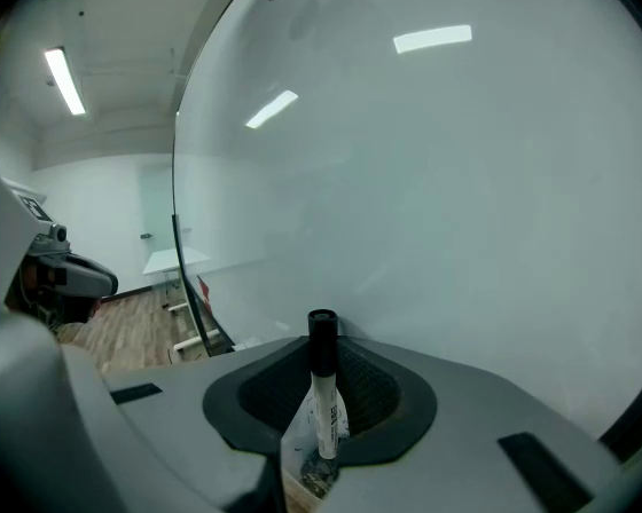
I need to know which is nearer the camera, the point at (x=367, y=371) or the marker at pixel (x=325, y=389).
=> The point at (x=367, y=371)
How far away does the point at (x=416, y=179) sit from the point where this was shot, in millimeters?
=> 57 millimeters
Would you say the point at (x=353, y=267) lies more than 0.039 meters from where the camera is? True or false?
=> True
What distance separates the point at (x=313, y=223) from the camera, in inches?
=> 3.9 inches
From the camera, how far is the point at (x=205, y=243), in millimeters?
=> 297 millimeters
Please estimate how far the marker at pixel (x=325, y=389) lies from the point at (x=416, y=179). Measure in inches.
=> 5.5 inches
